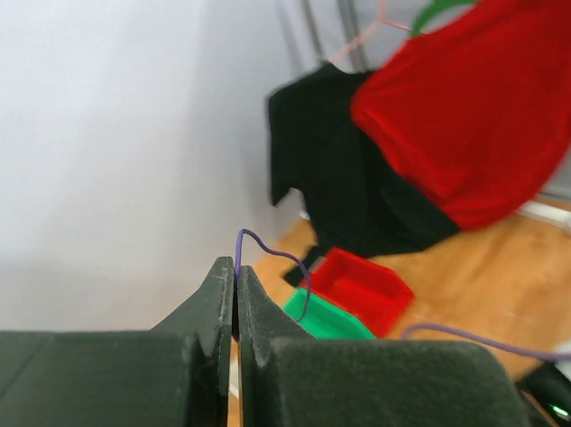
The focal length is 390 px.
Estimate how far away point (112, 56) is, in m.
0.656
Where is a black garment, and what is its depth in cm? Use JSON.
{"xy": [375, 218], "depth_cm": 88.1}
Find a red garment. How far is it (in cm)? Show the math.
Location: (468, 110)
Opposite edges: (439, 29), (563, 156)
Size in pixels = sqrt((563 - 439)^2 + (156 - 29)^2) = 177 px
Real size: about 29.8 cm
Distance from the camera = focal length * real size / size in pixels = 390 * 29.8 / 177 = 65.7 cm
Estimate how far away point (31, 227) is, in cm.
65.9
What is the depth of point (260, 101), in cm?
87.3
